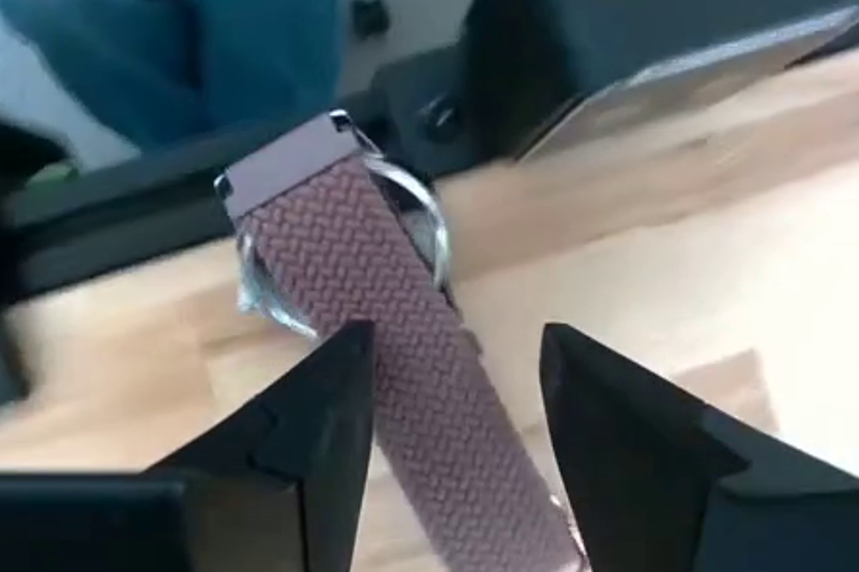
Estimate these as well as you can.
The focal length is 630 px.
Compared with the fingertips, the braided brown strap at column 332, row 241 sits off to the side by 0.022m left.
